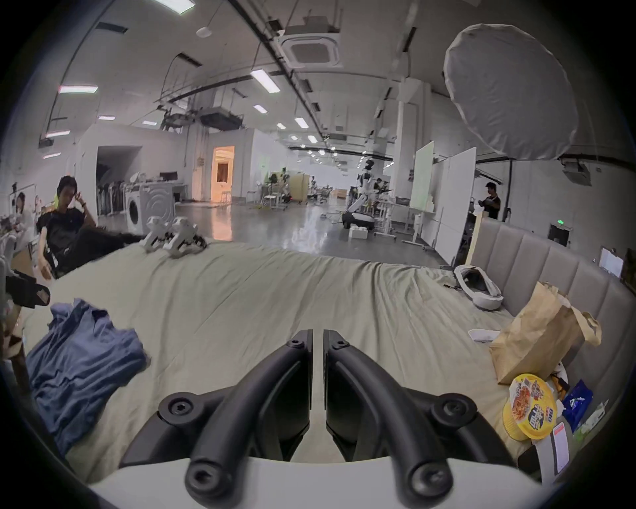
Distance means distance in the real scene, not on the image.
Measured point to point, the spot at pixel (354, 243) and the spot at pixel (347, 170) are 4.39 m apart.
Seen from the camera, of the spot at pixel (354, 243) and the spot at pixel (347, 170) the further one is the spot at pixel (347, 170).
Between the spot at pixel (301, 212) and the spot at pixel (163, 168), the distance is 5.24 m.
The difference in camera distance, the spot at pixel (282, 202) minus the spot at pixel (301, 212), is 0.92 m.
